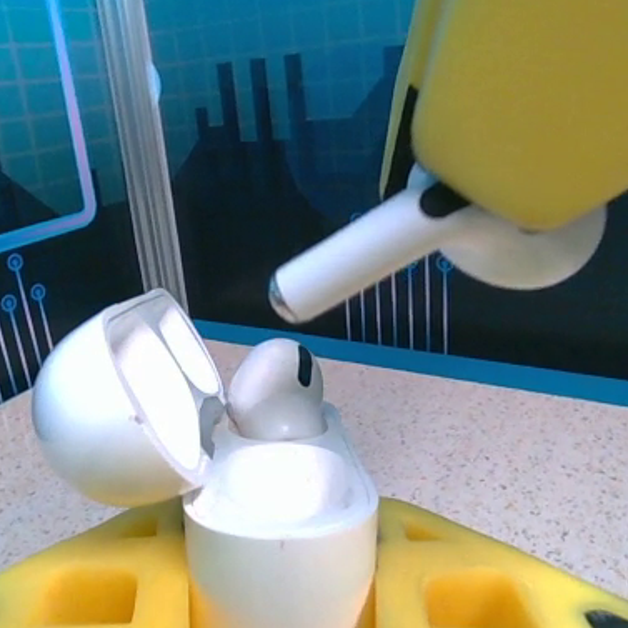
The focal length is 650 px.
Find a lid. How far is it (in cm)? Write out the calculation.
Position in the image: (129, 405)
Endpoints: (95, 318), (163, 498)
Apparent size = sqrt((163 - 95)^2 + (498 - 318)^2) = 192 px
Actual size: about 2.1 cm
Depth = focal length * actual size / apparent size = 650 * 2.1 / 192 = 7.1 cm
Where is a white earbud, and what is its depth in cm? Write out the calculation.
Position in the image: (277, 385)
Endpoints: (229, 392), (322, 387)
Apparent size = sqrt((322 - 229)^2 + (392 - 387)^2) = 93 px
Actual size: about 1.2 cm
Depth = focal length * actual size / apparent size = 650 * 1.2 / 93 = 8.4 cm
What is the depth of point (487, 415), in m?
0.53
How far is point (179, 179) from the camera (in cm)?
78.2
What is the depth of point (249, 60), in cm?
68.1
